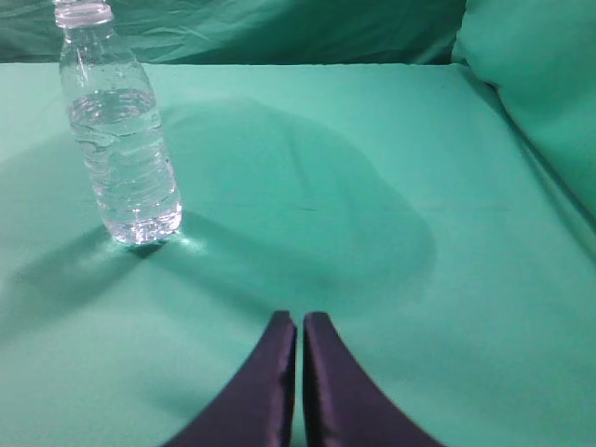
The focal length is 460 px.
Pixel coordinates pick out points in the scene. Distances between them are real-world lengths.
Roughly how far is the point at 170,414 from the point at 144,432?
15 mm

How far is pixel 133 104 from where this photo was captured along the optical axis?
27.8 cm

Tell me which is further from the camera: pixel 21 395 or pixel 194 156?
pixel 194 156

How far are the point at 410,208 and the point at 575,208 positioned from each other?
13.2 centimetres

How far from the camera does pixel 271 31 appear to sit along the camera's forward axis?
66.0cm

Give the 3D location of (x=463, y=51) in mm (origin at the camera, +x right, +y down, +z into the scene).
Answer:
(217, -208, 613)

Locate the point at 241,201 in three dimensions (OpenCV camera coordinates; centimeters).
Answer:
(-5.0, -0.5, 39.4)

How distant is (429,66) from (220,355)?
1.650ft

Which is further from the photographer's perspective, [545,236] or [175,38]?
[175,38]

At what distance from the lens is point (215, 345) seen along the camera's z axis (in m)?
0.279

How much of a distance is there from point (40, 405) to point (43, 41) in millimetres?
618

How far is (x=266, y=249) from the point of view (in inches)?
13.63

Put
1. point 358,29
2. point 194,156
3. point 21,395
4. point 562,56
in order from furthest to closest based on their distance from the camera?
point 358,29, point 194,156, point 562,56, point 21,395

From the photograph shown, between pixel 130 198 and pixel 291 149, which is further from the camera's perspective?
pixel 291 149

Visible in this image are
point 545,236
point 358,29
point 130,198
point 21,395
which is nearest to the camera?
point 21,395

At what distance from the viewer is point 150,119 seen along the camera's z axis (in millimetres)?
294

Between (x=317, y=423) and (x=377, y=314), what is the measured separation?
8.74 inches

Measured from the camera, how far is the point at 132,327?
291mm

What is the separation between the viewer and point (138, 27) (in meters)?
0.678

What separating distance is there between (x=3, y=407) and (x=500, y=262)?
12.76 inches

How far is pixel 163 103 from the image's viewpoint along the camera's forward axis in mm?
559

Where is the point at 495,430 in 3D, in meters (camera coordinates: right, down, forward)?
(0.101, 0.115, 0.238)

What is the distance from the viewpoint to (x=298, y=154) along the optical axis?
17.94 inches
